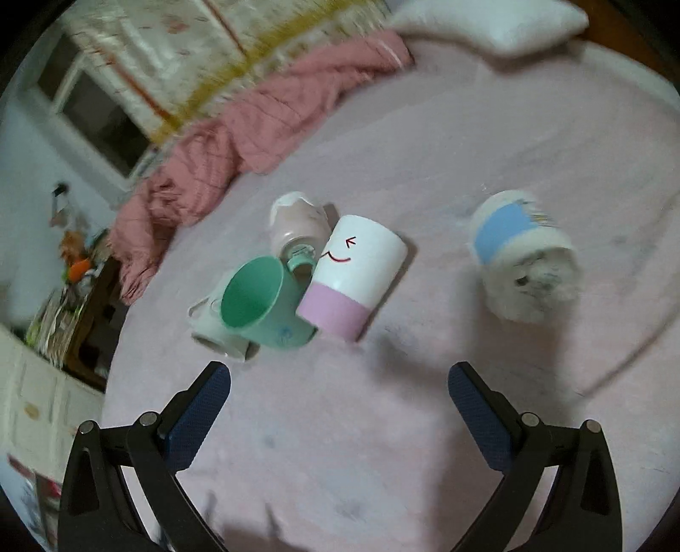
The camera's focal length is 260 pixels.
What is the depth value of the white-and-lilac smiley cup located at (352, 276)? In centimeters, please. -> Around 21.7 cm.
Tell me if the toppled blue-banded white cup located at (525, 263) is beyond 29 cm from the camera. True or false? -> False.
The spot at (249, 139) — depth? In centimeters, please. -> Around 74.7 cm.
